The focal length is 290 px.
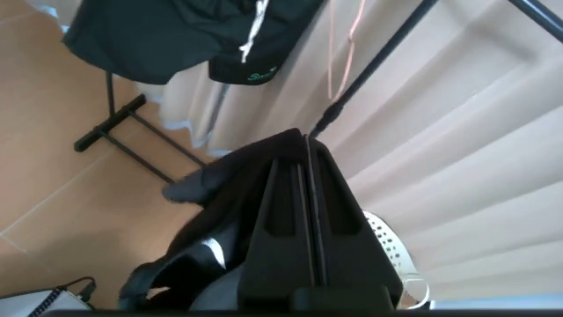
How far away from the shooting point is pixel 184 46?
69.1 cm

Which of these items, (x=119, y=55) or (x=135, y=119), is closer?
(x=119, y=55)

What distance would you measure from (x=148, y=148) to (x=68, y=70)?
55.9 centimetres

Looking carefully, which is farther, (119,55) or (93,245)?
(93,245)

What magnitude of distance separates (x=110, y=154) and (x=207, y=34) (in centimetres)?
88.9

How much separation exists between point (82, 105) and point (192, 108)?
0.51m

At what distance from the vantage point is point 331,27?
778 millimetres

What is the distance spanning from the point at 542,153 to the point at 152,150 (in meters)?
1.44

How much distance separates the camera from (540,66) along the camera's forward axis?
0.63 metres

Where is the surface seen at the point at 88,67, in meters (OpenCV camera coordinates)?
(-0.975, -0.463, 1.441)

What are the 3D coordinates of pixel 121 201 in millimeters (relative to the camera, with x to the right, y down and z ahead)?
(-676, 179, 1214)

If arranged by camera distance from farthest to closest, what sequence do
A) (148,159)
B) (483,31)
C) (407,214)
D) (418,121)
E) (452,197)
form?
(148,159) → (407,214) → (452,197) → (418,121) → (483,31)

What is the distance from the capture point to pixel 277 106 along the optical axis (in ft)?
3.48

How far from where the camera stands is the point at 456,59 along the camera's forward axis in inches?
28.40

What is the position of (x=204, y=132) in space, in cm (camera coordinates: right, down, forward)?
(-36.7, -12.7, 138.6)

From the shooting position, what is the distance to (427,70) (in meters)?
0.79

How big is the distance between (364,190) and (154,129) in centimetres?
103.8

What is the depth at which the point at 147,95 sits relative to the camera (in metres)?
1.48

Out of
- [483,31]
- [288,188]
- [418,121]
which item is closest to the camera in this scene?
[288,188]

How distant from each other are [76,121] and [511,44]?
158.6 centimetres

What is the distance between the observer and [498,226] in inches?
37.93

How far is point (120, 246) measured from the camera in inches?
44.69

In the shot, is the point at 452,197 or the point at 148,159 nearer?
the point at 452,197
